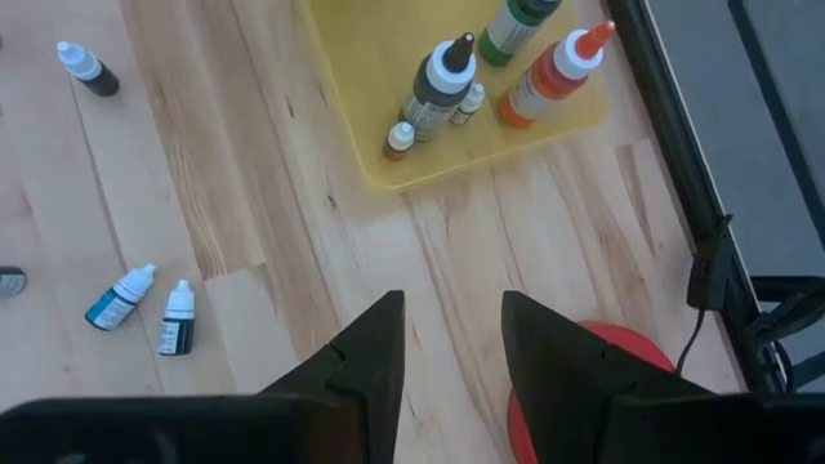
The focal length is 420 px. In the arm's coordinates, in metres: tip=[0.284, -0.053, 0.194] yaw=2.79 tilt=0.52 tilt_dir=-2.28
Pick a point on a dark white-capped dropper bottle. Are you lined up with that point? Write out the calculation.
Dark white-capped dropper bottle: at (84, 66)
Spot straight below the gripper: (373, 291)
Error right in the image ≈ -0.189 m
Error up in the image ≈ 0.140 m
Image right, in the arm's axes = (cos(yaw), sin(yaw)) = (cos(2.79), sin(2.79)) = (-0.939, 0.344)
Image up, in the arm's axes = (-sin(yaw), cos(yaw)) = (-0.344, -0.939)
Move = error right × image right + error up × image up = -0.189 × (-0.939, 0.344) + 0.140 × (-0.344, -0.939) = (0.129, -0.196) m
Target = tip + move = (0.284, -0.053) + (0.129, -0.196) = (0.413, -0.249) m
Distance to move = √(0.129² + (-0.196)²) = 0.235 m
Lined up (within 0.02 m)? 0.235 ≥ 0.02, so no
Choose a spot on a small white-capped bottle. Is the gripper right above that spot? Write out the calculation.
Small white-capped bottle: at (107, 313)
Spot straight below the gripper: (373, 291)
Error right in the image ≈ -0.169 m
Error up in the image ≈ -0.014 m
Image right, in the arm's axes = (cos(yaw), sin(yaw)) = (cos(2.79), sin(2.79)) = (-0.939, 0.344)
Image up, in the arm's axes = (-sin(yaw), cos(yaw)) = (-0.344, -0.939)
Move = error right × image right + error up × image up = -0.169 × (-0.939, 0.344) + (-0.014) × (-0.344, -0.939) = (0.164, -0.045) m
Target = tip + move = (0.284, -0.053) + (0.164, -0.045) = (0.448, -0.098) m
Distance to move = √(0.164² + (-0.045)²) = 0.170 m
Lined up (within 0.02 m)? 0.170 ≥ 0.02, so no
